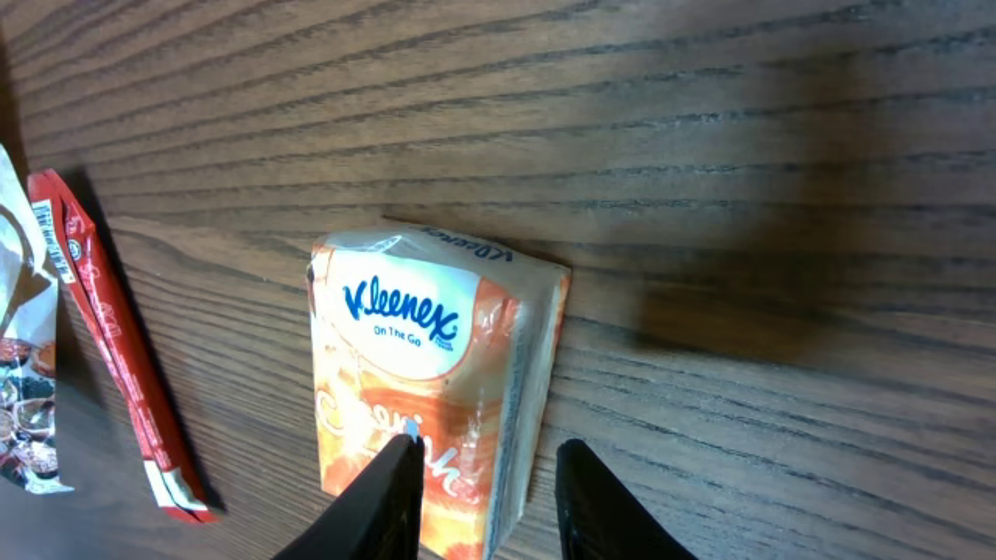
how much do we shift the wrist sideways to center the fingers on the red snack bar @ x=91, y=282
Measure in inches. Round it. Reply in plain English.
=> The side offset from the fingertips to the red snack bar @ x=91, y=282 works out to 6 inches left.
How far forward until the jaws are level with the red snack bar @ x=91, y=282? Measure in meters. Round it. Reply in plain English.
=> The along-axis distance from the fingertips to the red snack bar @ x=91, y=282 works out to 0.10 meters.
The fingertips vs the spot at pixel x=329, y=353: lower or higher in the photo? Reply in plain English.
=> In the photo, the fingertips appear lower than the spot at pixel x=329, y=353.
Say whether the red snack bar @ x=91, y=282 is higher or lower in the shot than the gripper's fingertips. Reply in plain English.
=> In the shot, the red snack bar @ x=91, y=282 appears higher than the gripper's fingertips.
